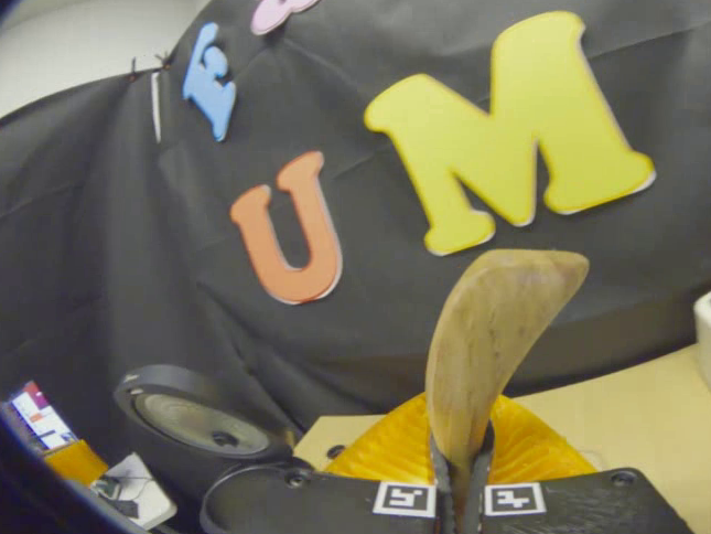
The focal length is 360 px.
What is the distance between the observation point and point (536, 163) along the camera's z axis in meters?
0.428

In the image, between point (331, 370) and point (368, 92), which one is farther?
point (331, 370)

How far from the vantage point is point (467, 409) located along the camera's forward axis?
8.6 cm

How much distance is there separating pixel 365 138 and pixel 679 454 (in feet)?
2.422

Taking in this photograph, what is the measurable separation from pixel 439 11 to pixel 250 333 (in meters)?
1.000

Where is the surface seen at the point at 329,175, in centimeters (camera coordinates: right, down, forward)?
(-5.5, -19.3, 66.9)

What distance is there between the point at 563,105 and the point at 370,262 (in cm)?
44.4

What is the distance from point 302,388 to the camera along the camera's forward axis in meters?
1.001

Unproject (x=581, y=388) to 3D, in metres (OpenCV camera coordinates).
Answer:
(0.392, 0.259, 0.529)

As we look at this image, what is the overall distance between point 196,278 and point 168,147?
52.8cm

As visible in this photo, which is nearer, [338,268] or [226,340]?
[338,268]

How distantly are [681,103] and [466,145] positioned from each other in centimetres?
31.7

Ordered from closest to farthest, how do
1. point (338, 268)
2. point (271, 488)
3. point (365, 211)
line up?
point (271, 488) < point (365, 211) < point (338, 268)

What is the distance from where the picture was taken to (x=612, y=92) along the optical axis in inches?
12.83

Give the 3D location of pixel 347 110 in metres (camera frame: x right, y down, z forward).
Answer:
(-0.028, -0.310, 0.593)

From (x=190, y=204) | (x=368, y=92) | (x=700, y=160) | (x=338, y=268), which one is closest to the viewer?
(x=700, y=160)

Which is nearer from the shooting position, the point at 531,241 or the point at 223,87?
the point at 531,241

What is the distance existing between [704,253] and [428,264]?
44.5 centimetres

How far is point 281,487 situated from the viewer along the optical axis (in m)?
0.073

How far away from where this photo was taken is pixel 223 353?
1.132 metres

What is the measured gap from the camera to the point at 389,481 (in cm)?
7.9

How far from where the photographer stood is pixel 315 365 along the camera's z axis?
35.56 inches

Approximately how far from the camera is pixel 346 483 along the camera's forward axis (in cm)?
7.4
